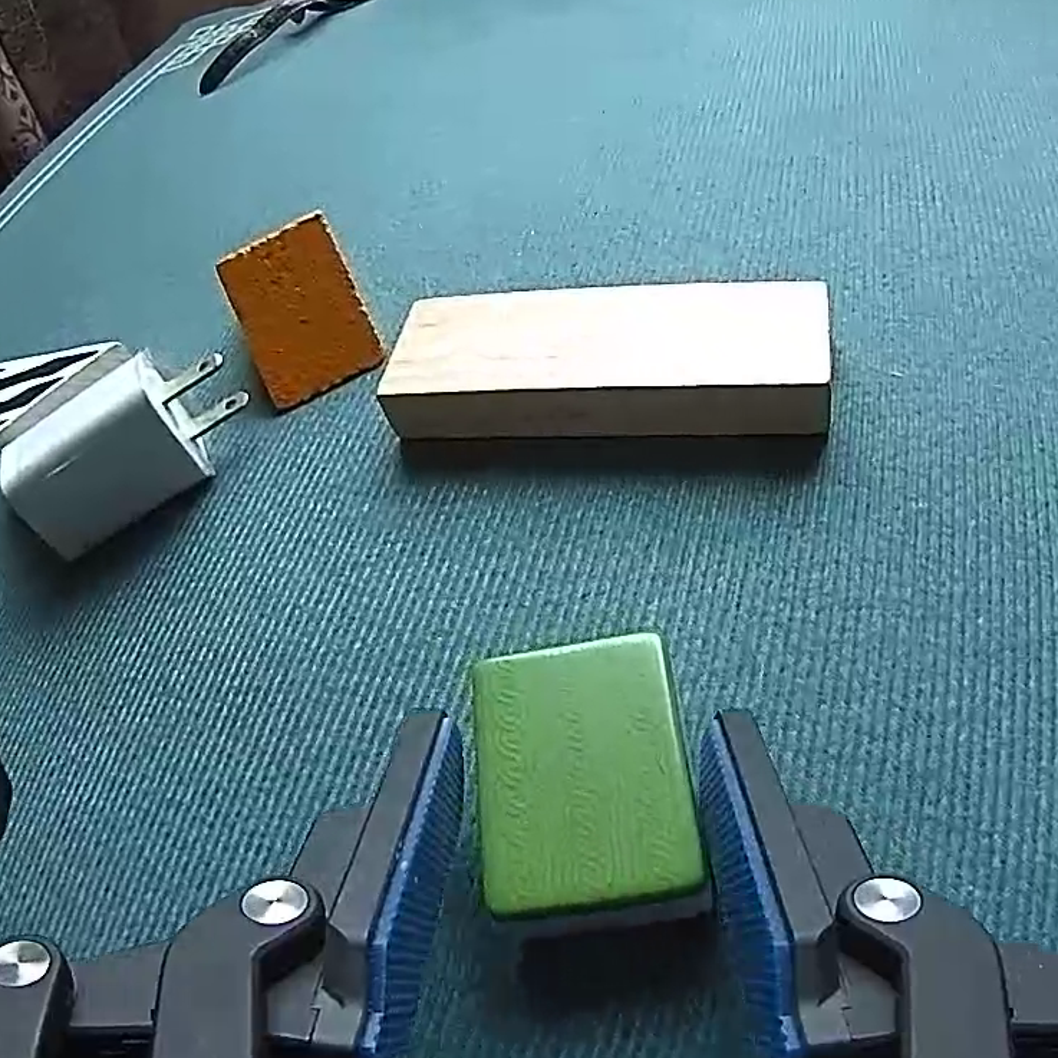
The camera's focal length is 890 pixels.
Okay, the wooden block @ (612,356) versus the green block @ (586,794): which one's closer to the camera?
the green block
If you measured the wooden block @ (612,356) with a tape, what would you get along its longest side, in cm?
approx. 9.0 cm
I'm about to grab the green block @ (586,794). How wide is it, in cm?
approx. 3.0 cm
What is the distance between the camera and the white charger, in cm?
approx. 17.1 cm
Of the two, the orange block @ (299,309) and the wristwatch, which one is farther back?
the wristwatch
